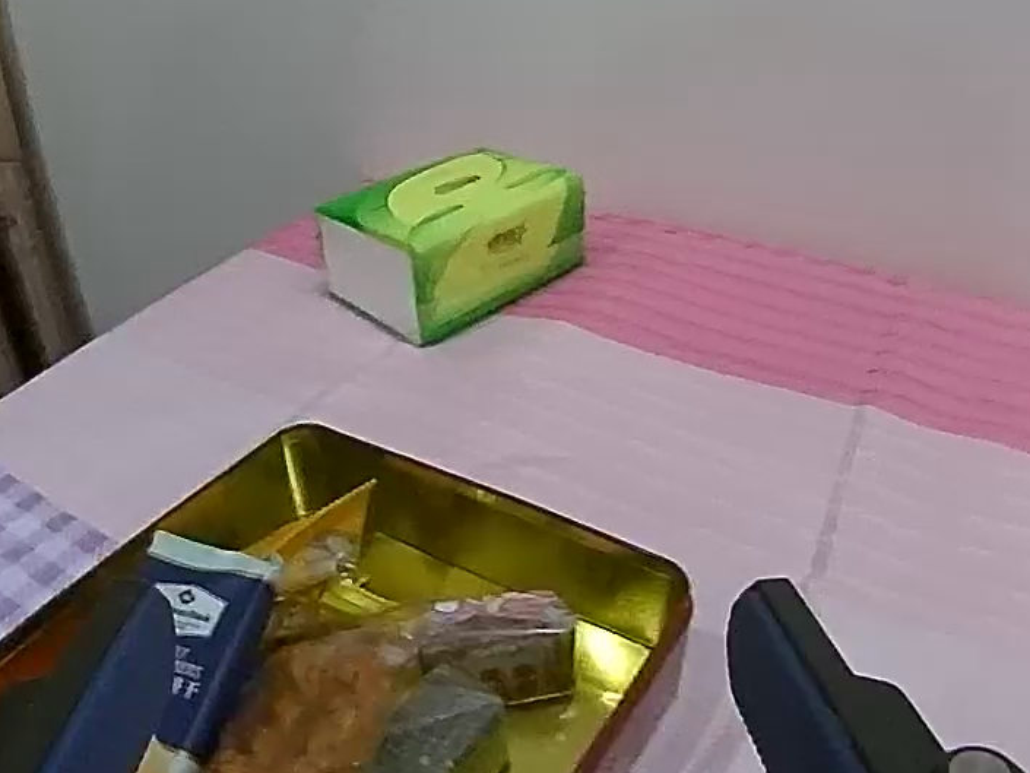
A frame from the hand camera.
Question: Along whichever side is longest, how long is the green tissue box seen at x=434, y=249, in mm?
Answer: 158 mm

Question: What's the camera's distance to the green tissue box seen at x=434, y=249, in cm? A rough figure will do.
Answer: 47 cm

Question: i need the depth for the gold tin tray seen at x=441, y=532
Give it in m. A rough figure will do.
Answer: 0.34 m

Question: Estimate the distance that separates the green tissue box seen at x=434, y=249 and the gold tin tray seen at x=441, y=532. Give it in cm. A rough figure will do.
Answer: 18 cm

